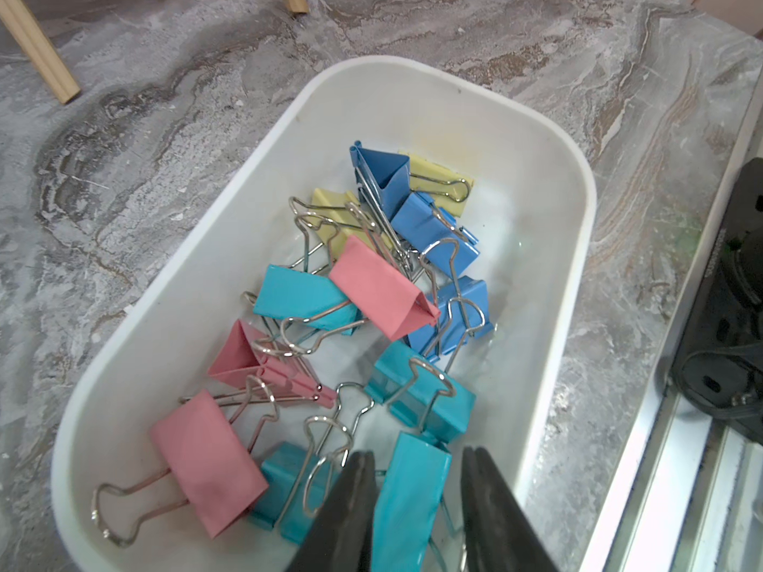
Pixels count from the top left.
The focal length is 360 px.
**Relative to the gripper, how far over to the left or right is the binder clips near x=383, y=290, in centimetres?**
Left 1.6 centimetres.

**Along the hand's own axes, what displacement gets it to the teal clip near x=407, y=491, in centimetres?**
Left 0.4 centimetres, down 4.8 centimetres, forward 2.2 centimetres.

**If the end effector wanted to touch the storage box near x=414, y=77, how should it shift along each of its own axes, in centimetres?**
Left 0.2 centimetres, up 8.0 centimetres, forward 17.1 centimetres.

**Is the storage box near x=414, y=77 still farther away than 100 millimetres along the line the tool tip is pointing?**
Yes.

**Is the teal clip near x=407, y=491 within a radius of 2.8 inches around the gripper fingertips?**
Yes.

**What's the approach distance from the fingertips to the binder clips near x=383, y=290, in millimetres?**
About 81 millimetres.

